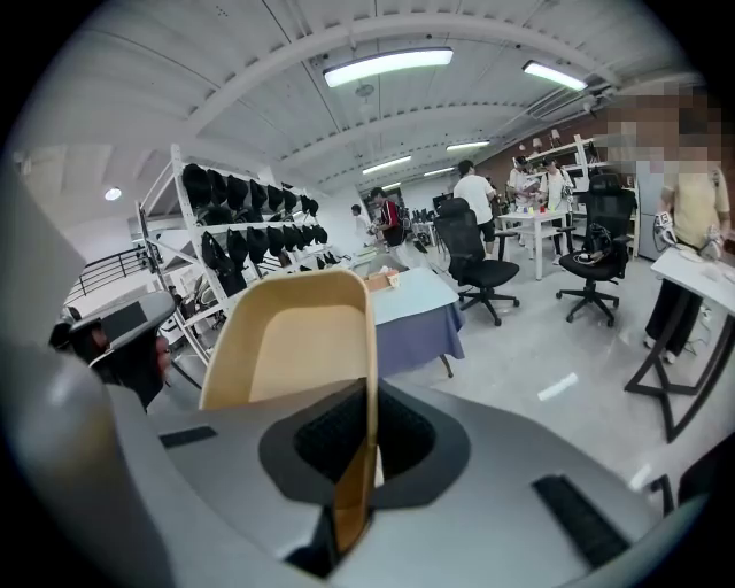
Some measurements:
Between the table at (416, 302) and the surface at (532, 308), the one that lies farther from the camera is the surface at (532, 308).
Judging by eye, the surface at (347, 209) is 5.77 m from the camera.
The camera is separated from the surface at (255, 271) by 4.11 m.
The distance from the camera to the surface at (494, 395) is 0.89 m.
Measured from the camera, the surface at (362, 162) is 4.09 m away.
